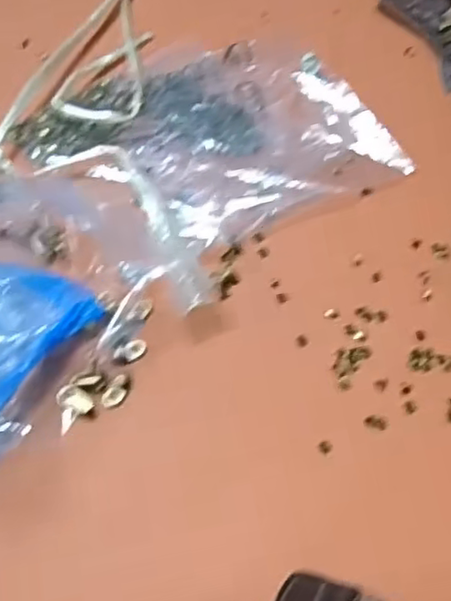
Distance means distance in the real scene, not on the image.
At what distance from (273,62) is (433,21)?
0.123 meters

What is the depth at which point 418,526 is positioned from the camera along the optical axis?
0.287 metres

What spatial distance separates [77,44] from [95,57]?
1.8 cm

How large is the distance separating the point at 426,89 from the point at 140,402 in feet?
0.924

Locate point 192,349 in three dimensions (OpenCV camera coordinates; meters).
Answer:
(-0.017, 0.025, 0.326)

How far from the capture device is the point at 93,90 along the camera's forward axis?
0.427 m

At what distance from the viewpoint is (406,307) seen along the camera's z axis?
335mm

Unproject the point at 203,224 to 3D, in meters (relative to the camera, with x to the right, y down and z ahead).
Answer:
(-0.012, -0.042, 0.363)

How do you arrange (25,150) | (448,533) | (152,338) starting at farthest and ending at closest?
(25,150)
(152,338)
(448,533)

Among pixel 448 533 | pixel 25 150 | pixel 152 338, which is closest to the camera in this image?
pixel 448 533

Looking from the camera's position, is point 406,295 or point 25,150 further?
point 25,150

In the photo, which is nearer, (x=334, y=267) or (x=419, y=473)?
(x=419, y=473)

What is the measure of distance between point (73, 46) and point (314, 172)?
19.3cm

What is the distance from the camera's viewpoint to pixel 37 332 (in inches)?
12.63

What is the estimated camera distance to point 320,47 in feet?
1.477

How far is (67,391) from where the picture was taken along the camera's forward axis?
0.305 meters

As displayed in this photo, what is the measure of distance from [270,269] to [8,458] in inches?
6.31

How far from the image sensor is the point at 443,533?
11.24 inches

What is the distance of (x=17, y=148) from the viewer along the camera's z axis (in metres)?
0.397

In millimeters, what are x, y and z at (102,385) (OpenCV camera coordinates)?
(-58, 40, 310)

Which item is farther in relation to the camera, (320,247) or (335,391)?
(320,247)

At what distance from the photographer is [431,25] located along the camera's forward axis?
45.9 centimetres

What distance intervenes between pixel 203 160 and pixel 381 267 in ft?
0.405
